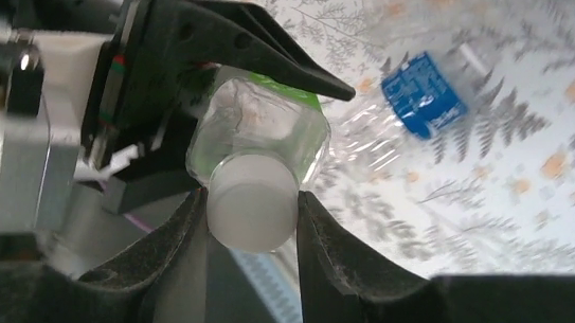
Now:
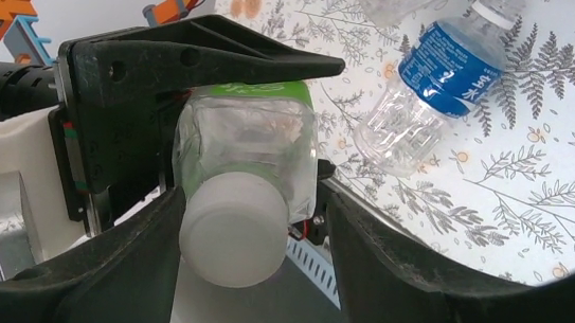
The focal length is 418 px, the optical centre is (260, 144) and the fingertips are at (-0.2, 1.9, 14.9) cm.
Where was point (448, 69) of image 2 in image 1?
[427, 94]
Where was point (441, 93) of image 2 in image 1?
[415, 114]
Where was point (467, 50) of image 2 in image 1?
[447, 83]
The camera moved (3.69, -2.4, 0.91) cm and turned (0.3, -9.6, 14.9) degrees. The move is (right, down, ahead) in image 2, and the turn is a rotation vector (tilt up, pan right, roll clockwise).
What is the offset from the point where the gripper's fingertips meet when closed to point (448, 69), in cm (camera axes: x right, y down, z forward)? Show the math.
Same point in image 1: (427, 94)
Lens distortion: small
With the camera's turn undone = (427, 94) rotated by (-0.3, 9.6, -14.9) degrees = (493, 38)
Parallax in x = 493 - 448 = 45 px
Pixels from centre = 493 - 260 = 233 px
Depth = (focal length * move right - pixels from centre * move ahead) / parallax = (418 * 3.69 - 233 * 0.91) / 45 = (1542.42 - 212.03) / 45 = 1330.39 / 45 = 29.6 cm
Right of the camera = (x - centre x) * depth / focal length = (448 - 260) * 29.6 / 418 = 13.3 cm
Down from the camera = (y - centre y) * depth / focal length = (69 - 144) * 29.6 / 418 = -5.3 cm
From the fingertips = (right, down, depth) - fingertips = (13.3, -5.3, 29.6) - (-0.2, 1.9, 14.9) = (13.5, -7.2, 14.7) cm
If I closed now, would that point be between the fingertips? no
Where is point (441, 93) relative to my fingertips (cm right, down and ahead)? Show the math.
Same point in image 1: (415, 114)
Lens distortion: small
With the camera's turn undone = (415, 114) rotated by (-0.3, 9.6, -14.9) degrees = (486, 62)
Parallax in x = 486 - 441 = 45 px
Pixels from centre = 486 - 260 = 226 px
Depth = (focal length * move right - pixels from centre * move ahead) / parallax = (418 * 3.69 - 226 * 0.91) / 45 = (1542.42 - 205.66) / 45 = 1336.76 / 45 = 29.7 cm
Right of the camera = (x - centre x) * depth / focal length = (441 - 260) * 29.7 / 418 = 12.9 cm
Down from the camera = (y - centre y) * depth / focal length = (93 - 144) * 29.7 / 418 = -3.6 cm
From the fingertips = (right, down, depth) - fingertips = (12.9, -3.6, 29.7) - (-0.2, 1.9, 14.9) = (13.1, -5.5, 14.8) cm
If I closed now, would that point be between the fingertips? no
